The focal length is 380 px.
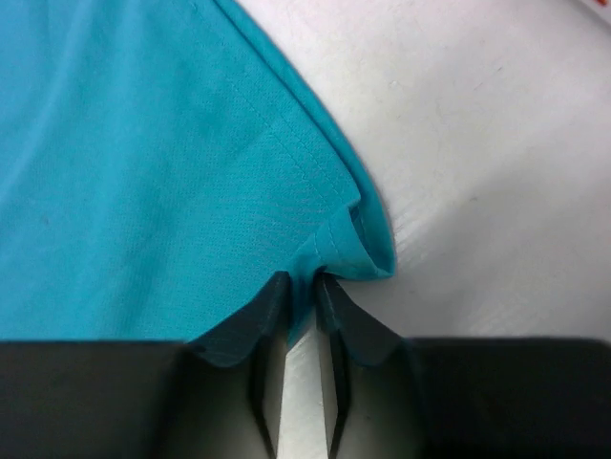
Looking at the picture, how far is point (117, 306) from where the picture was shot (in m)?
0.180

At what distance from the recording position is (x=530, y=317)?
127mm

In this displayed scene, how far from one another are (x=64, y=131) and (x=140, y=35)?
2.66 inches

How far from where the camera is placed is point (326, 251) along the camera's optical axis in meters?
0.143

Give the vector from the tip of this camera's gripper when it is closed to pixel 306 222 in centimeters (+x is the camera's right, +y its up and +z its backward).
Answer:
(0.4, 2.1, -0.2)

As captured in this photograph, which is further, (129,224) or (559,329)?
(129,224)

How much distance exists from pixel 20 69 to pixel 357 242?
0.732ft

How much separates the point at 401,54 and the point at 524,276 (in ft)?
0.308

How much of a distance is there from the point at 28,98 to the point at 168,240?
130 millimetres

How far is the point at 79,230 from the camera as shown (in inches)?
7.71

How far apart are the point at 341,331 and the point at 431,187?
0.077m

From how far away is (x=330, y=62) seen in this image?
154 mm

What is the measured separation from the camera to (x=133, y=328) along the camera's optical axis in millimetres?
177

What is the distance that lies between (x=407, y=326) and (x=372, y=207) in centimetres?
4.6

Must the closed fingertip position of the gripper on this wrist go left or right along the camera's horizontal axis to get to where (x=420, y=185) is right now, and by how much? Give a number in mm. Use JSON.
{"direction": "right", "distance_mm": 47}

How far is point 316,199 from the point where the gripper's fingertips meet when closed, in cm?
3.1

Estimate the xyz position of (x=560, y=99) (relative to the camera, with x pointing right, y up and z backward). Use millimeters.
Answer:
(88, 44, -127)

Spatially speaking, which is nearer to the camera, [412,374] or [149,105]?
[412,374]

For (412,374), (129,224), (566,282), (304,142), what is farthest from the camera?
(129,224)

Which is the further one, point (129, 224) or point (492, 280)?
point (129, 224)

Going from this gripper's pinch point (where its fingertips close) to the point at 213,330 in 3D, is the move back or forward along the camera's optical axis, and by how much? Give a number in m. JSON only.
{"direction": "back", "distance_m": 0.061}

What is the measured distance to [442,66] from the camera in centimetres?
14.0

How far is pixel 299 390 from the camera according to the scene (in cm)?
15.3

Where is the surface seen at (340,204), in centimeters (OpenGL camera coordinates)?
(1.4, 0.9, -14.7)

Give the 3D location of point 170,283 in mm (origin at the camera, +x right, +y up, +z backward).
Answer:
(-62, -26, -174)

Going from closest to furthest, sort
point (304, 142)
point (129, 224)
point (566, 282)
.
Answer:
1. point (566, 282)
2. point (304, 142)
3. point (129, 224)

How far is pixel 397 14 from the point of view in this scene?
0.146 meters
